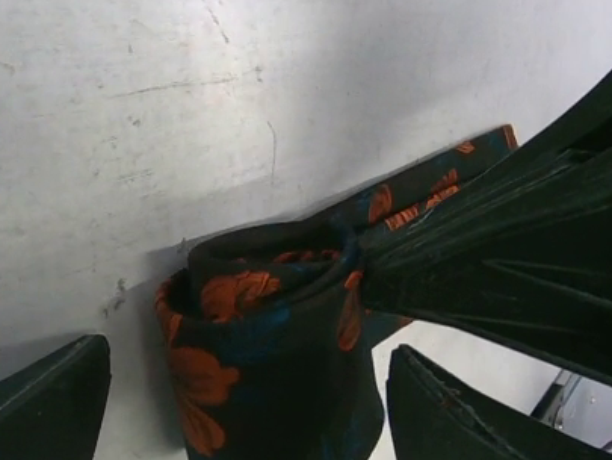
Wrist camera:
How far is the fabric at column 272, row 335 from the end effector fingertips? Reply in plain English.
Looks like 13 mm.
